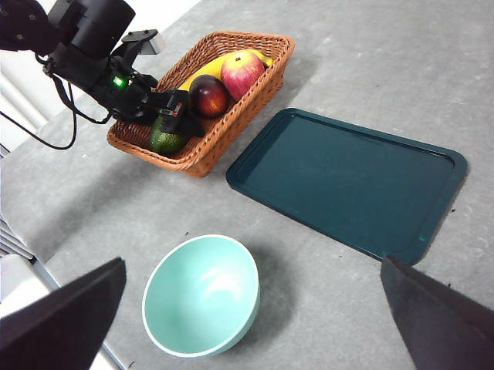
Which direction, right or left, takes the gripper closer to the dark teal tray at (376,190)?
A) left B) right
B) right
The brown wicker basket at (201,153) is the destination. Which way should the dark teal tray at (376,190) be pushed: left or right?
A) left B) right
A) left
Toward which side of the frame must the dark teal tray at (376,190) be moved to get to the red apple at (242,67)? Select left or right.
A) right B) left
B) left
